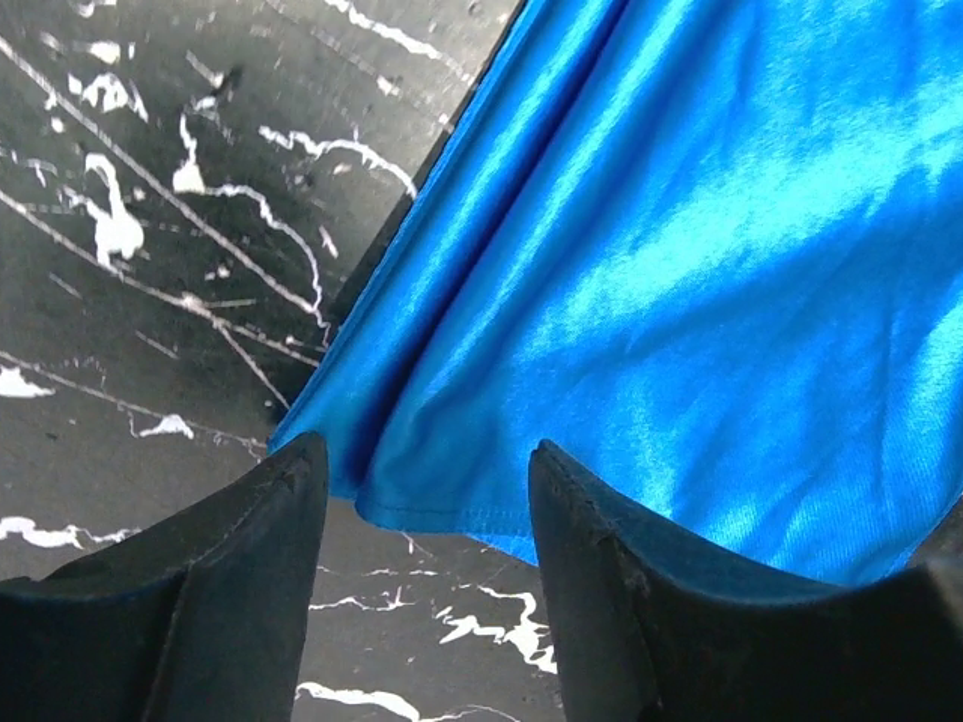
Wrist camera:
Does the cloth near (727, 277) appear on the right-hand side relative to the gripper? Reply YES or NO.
YES

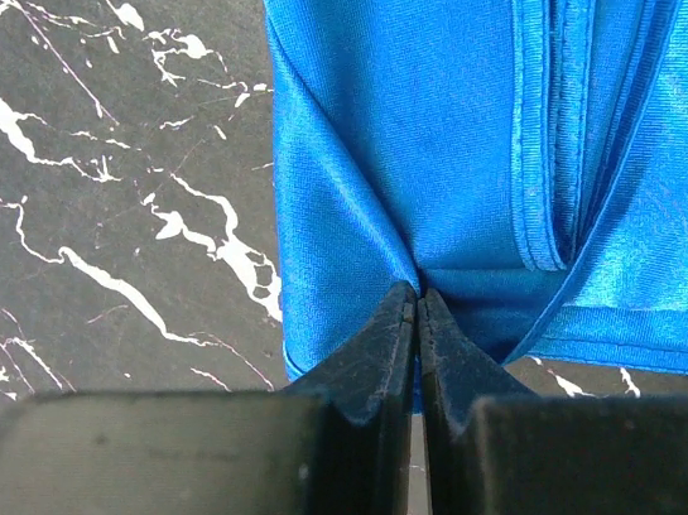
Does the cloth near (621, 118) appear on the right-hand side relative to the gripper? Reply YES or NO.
YES

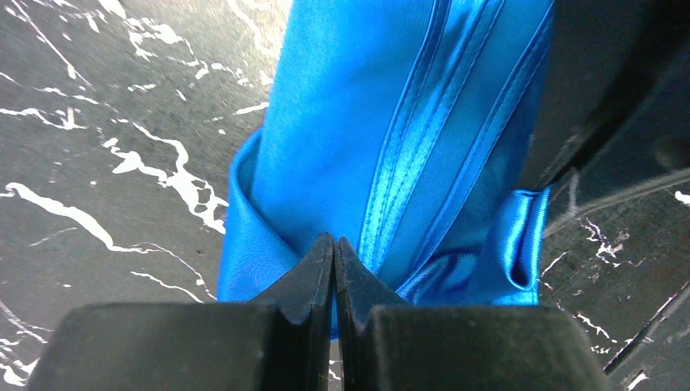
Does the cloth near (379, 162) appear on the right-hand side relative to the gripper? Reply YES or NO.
YES

